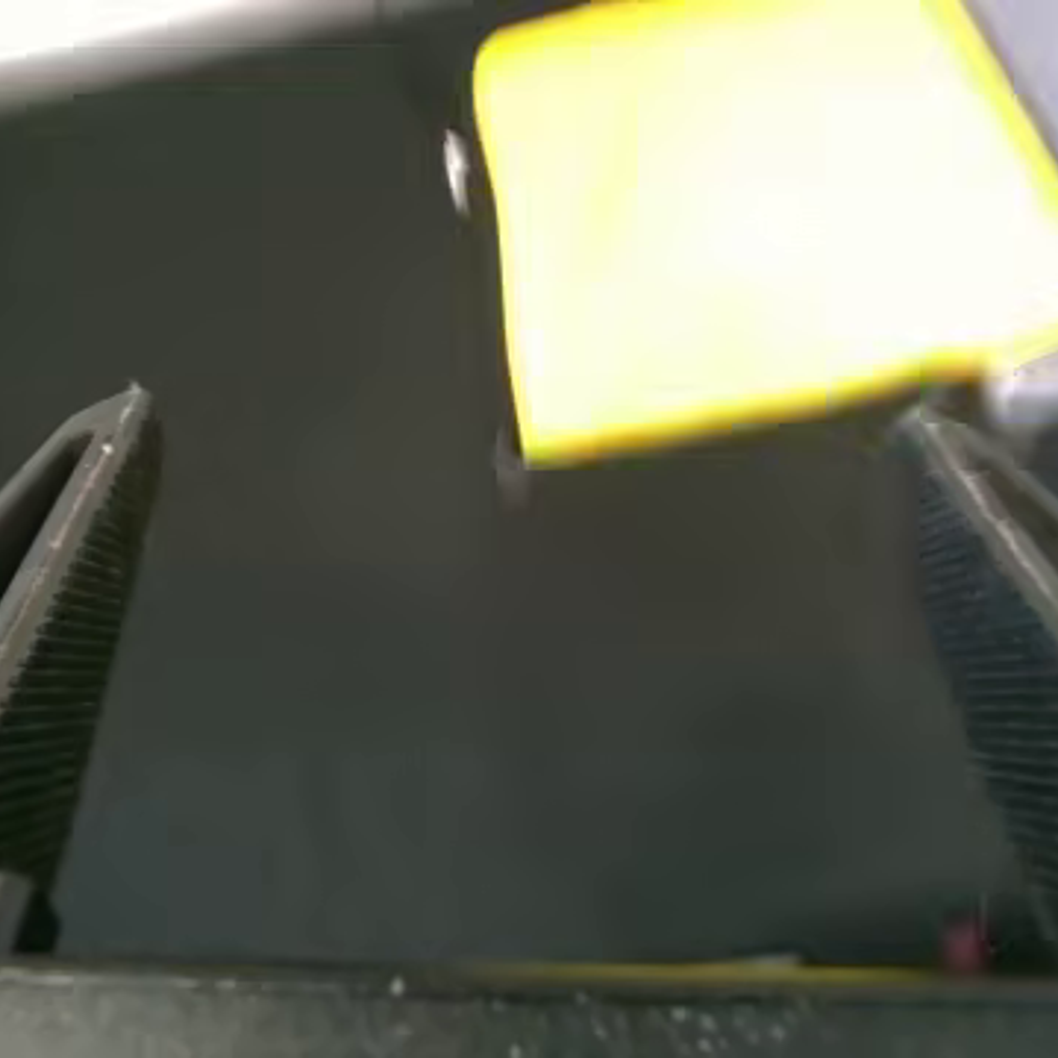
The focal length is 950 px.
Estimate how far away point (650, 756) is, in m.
0.396
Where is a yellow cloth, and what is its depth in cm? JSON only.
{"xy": [797, 233], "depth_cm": 50.8}
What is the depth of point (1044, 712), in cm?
8.7
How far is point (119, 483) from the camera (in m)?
0.108
